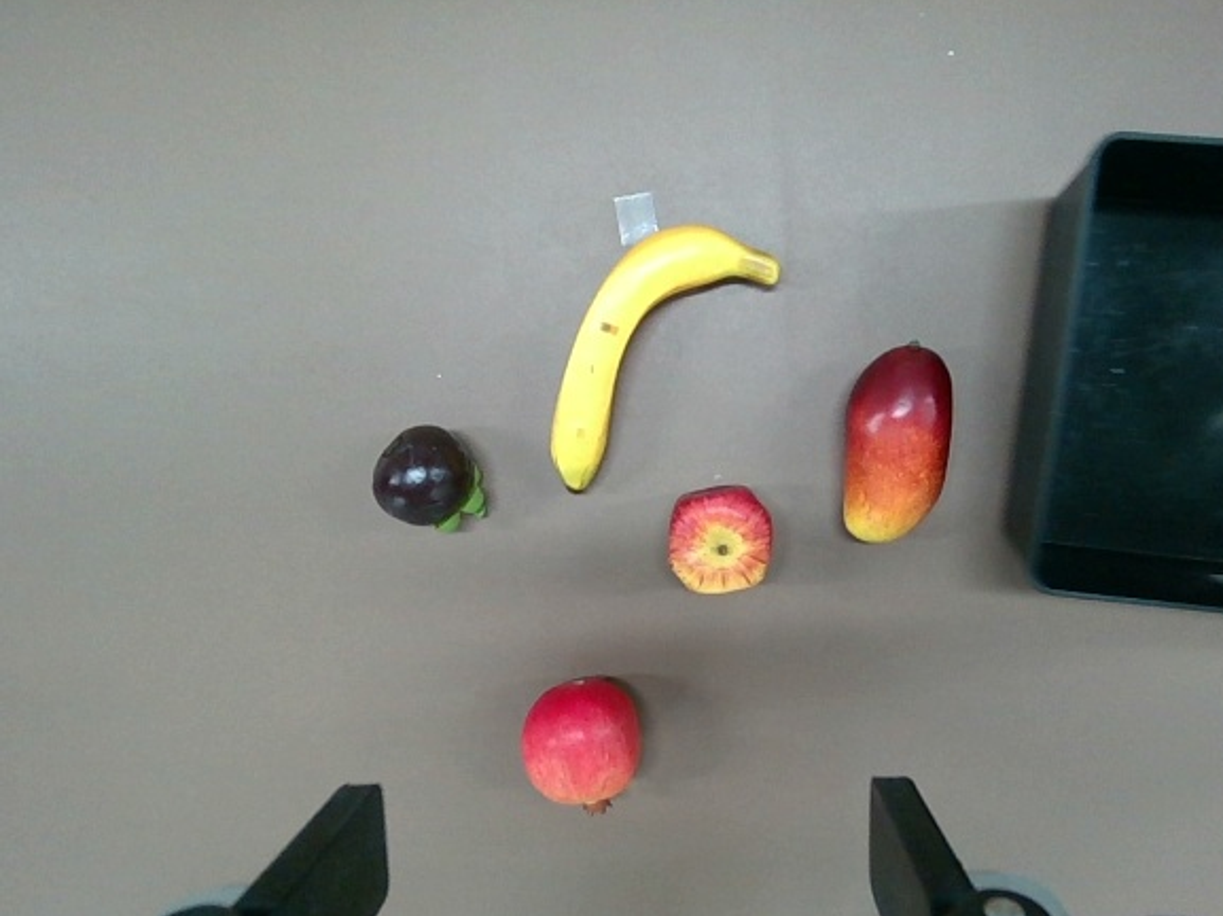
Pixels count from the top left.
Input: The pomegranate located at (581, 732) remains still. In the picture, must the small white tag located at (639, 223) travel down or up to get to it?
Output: Down.
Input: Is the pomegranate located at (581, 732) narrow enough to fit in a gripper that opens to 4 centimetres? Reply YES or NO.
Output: NO.
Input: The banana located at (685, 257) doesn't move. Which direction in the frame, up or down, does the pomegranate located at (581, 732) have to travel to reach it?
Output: Up.
